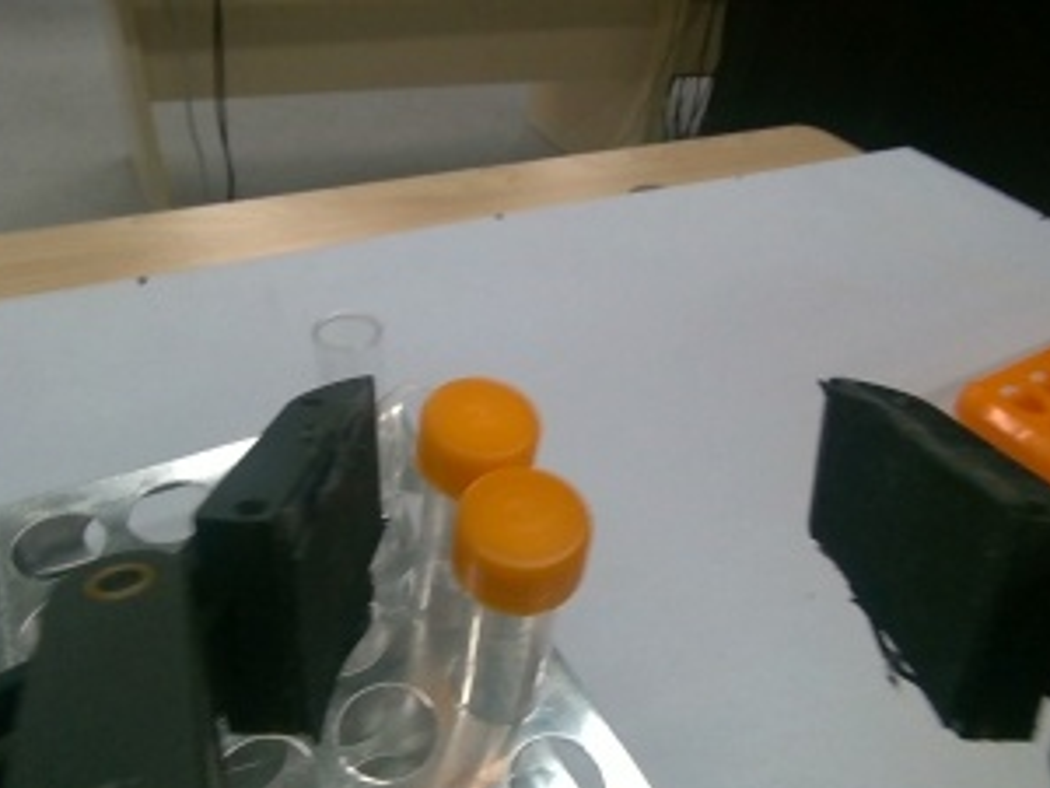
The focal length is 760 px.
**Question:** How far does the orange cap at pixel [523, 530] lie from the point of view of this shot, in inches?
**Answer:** The orange cap at pixel [523, 530] sits about 4 in away.

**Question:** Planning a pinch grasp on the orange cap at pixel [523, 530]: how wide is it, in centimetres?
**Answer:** Roughly 2 cm.

